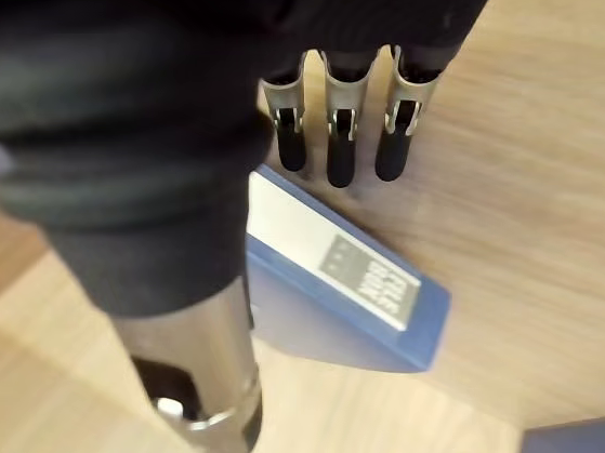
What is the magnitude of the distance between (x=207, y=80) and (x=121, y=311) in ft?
0.125

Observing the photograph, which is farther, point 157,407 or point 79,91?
point 157,407

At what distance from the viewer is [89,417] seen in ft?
0.921

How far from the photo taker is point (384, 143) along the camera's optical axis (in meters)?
0.130

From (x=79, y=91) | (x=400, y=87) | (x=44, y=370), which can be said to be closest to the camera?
(x=79, y=91)

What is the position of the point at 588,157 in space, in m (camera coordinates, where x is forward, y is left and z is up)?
(0.095, -0.083, 0.020)

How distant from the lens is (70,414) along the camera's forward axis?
28.1 cm

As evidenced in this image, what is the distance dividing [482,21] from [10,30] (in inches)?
3.76

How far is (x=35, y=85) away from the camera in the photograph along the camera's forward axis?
0.118 ft

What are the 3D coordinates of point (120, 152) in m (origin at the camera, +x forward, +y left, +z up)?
(0.041, 0.022, 0.009)

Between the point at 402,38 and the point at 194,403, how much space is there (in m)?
0.081

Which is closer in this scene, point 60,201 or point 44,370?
point 60,201

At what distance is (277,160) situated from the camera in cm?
16.1

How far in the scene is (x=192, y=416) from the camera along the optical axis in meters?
0.067

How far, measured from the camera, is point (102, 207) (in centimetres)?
4.3

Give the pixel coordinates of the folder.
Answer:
[319,333]

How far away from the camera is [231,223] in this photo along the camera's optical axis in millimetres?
52
